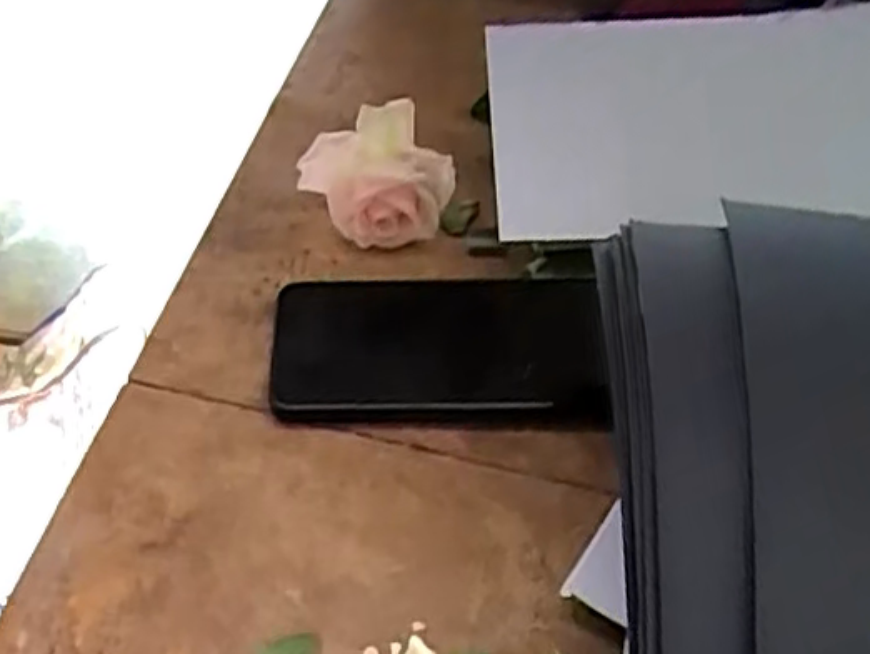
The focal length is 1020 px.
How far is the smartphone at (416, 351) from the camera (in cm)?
44.8
